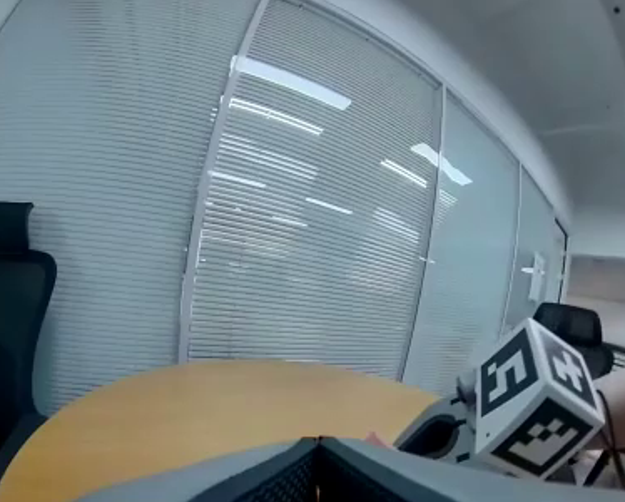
The distance between the camera and point (326, 379) comes out to 0.7 meters.
The distance from the camera to point (468, 325) is 1.5 meters.
The vector from point (543, 230) to point (515, 233) has a length of 0.9 meters.
The camera sees point (543, 230) at a depth of 2.2 meters.
Between point (326, 379) and point (331, 171), the distance is 0.9 meters.
The camera is separated from point (331, 171) by 1.1 meters.
From where the picture was taken, point (515, 233) is about 1.9 meters away.
